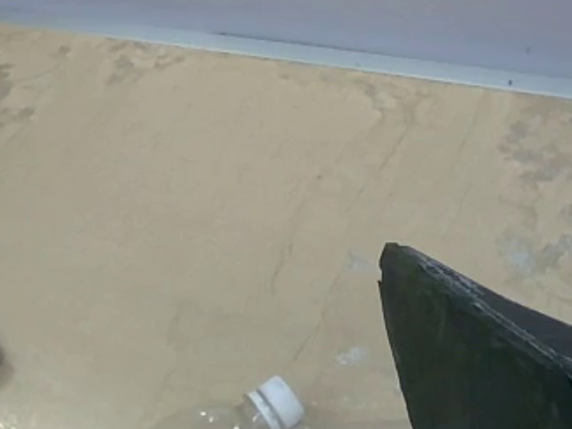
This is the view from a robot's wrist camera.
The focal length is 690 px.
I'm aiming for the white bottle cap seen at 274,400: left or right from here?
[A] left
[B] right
B
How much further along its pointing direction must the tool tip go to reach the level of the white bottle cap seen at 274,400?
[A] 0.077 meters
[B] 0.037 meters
A
